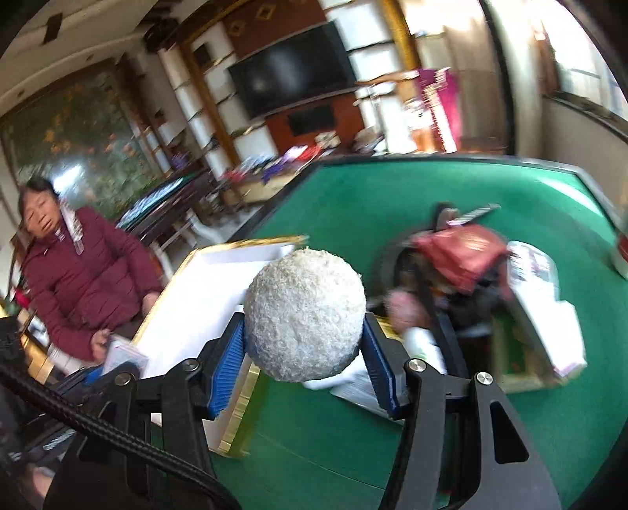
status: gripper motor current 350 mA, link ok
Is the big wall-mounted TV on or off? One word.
Off
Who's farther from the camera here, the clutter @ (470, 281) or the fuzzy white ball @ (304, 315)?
Looking at the clutter @ (470, 281) and the fuzzy white ball @ (304, 315), the one further back is the clutter.
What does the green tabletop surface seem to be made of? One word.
Felt
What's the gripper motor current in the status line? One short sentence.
The gripper motor current is 350 mA.
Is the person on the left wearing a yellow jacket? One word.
No
